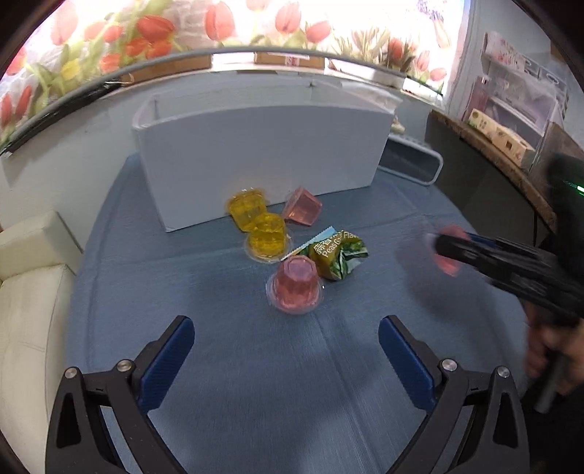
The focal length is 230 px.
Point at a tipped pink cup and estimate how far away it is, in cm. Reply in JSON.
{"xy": [302, 211], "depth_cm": 22.6}
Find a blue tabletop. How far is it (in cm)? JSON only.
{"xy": [256, 383], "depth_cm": 13.8}
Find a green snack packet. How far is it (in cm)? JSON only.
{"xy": [338, 255], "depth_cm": 18.1}
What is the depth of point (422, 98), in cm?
53.8
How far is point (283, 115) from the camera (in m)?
0.175
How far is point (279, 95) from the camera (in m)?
0.327
